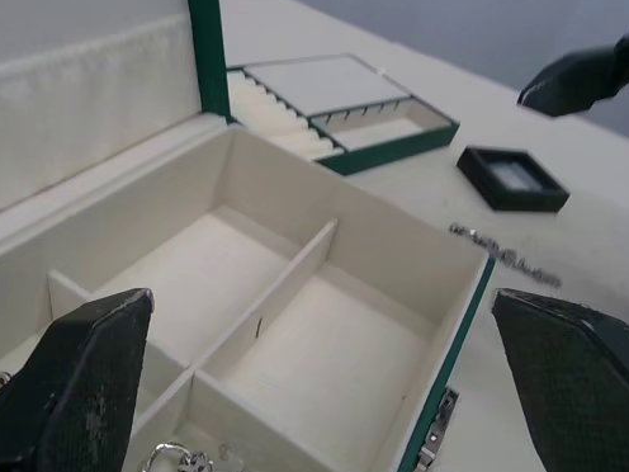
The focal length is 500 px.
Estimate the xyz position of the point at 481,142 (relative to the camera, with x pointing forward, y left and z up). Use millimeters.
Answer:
(511, -164, 92)

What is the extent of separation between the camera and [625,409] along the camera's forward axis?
6.7 centimetres

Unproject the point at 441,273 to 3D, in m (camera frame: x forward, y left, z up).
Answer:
(0.279, -0.069, -0.021)

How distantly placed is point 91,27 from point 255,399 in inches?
7.15

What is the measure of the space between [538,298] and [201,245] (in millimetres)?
228

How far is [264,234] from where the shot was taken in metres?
0.32

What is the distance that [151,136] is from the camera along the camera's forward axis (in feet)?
0.88

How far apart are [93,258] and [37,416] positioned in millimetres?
191

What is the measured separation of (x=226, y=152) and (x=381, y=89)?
24.2 centimetres

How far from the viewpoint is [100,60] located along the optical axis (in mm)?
227

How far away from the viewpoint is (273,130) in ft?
1.26

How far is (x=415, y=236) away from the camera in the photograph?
278 millimetres

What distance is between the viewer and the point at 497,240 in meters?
0.39

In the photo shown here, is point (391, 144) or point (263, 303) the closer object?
point (263, 303)

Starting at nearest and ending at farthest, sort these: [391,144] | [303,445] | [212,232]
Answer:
[303,445]
[212,232]
[391,144]

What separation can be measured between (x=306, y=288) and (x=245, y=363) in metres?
0.07

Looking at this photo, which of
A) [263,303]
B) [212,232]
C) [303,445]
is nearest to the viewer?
[303,445]

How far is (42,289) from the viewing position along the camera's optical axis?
0.686 feet

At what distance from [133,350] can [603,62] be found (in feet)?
0.81

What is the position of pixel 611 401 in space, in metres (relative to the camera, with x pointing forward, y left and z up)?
(0.069, -0.040, -0.023)

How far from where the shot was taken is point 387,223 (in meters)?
0.28

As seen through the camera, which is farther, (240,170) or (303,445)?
(240,170)

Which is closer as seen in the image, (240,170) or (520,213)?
(240,170)
